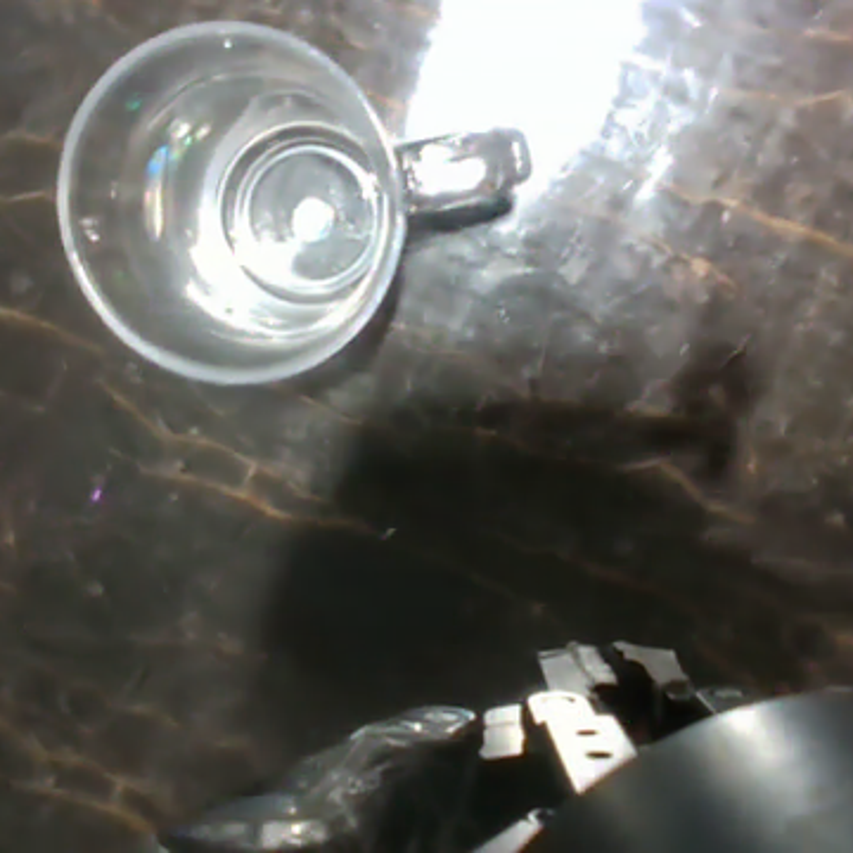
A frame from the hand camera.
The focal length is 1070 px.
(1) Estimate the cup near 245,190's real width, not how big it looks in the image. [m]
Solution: 0.091 meters.
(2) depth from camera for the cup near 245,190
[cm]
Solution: 40.2 centimeters.
